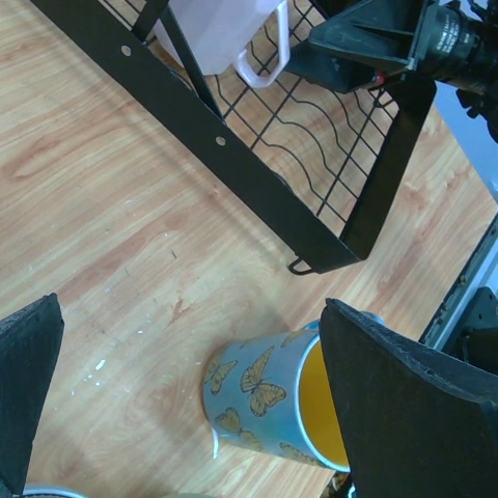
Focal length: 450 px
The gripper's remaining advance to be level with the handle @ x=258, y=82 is 29 centimetres.
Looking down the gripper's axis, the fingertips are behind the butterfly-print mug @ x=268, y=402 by 2 centimetres.
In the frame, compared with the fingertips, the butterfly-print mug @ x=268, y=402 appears lower.
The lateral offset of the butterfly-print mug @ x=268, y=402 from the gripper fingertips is 5 centimetres right.
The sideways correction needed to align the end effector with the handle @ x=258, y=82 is 6 centimetres right.
